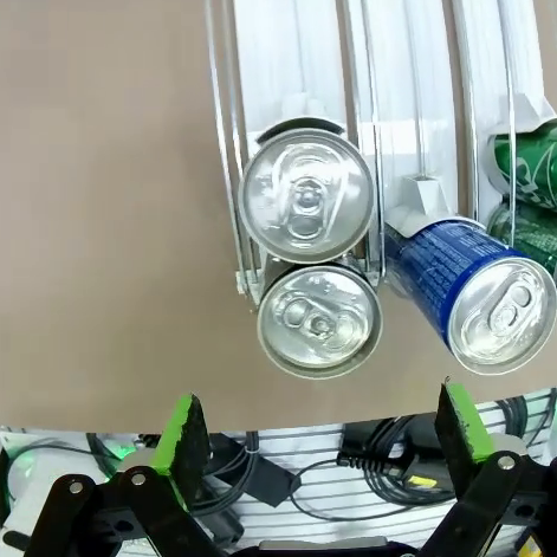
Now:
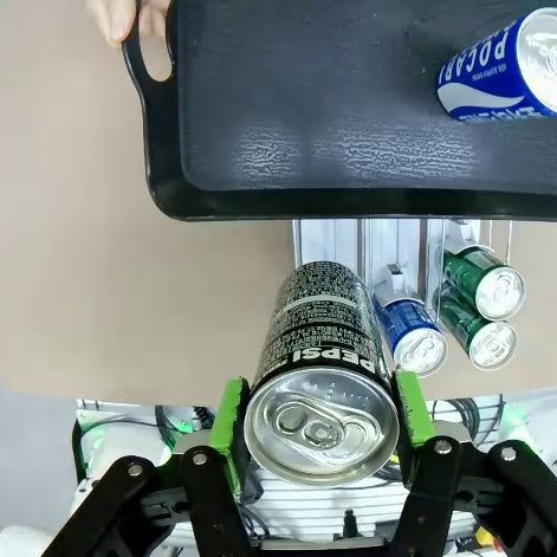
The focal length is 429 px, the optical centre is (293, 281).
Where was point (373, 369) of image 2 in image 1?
moved
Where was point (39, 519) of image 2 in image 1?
hidden
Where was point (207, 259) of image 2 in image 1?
[97, 190]
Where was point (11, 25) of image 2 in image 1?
out of view
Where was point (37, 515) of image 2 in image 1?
hidden
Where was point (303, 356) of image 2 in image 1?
moved
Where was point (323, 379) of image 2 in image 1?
moved
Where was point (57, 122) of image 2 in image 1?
out of view
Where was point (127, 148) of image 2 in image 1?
out of view
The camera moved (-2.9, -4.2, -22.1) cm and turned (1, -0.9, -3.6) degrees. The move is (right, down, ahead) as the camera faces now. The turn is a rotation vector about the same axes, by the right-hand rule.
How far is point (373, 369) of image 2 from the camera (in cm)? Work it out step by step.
In image 1: it moved, so can't triangulate
Estimated depth ~ 13.0 cm
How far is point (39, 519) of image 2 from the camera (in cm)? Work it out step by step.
In image 1: hidden, so can't triangulate
Estimated depth ~ 193.3 cm
